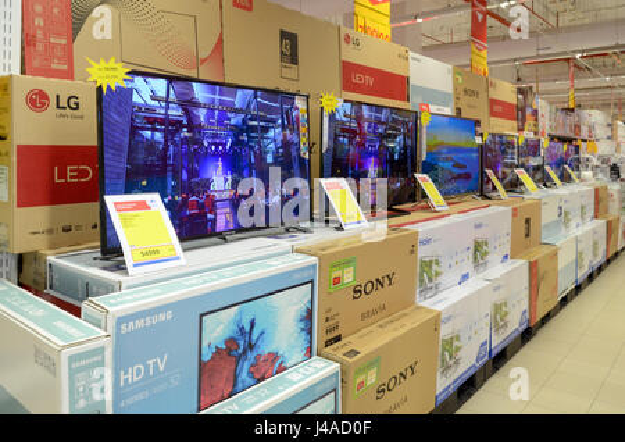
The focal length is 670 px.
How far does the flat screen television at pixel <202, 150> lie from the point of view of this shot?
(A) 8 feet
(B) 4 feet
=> A
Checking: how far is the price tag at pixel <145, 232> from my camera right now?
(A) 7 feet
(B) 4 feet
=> A
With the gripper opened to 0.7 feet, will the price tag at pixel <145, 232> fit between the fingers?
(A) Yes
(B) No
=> A
